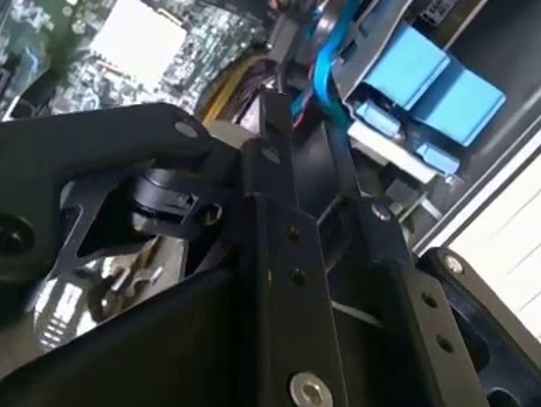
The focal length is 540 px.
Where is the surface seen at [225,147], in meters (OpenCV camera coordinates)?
(-0.010, -0.012, 0.115)

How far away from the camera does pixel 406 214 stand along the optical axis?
0.253m

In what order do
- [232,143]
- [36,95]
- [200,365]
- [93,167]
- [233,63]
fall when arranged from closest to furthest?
[200,365], [93,167], [232,143], [233,63], [36,95]

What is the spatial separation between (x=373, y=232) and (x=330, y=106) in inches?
6.24

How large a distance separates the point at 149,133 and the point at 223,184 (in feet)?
0.061

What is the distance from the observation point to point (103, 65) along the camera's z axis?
0.330 m

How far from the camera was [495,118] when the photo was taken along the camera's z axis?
237mm

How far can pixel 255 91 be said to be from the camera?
288 mm

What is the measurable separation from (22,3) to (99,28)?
4.6 centimetres

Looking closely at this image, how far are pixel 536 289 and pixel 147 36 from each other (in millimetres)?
382

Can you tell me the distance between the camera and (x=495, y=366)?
0.101 m

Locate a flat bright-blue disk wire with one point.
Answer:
(321,56)

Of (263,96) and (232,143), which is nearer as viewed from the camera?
(232,143)

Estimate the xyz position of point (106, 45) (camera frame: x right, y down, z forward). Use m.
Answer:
(-0.100, -0.096, 0.322)

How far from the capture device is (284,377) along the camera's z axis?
6.7cm

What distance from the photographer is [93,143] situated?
0.300ft

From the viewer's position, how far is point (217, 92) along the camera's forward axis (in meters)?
0.276

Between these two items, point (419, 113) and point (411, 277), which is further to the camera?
point (419, 113)
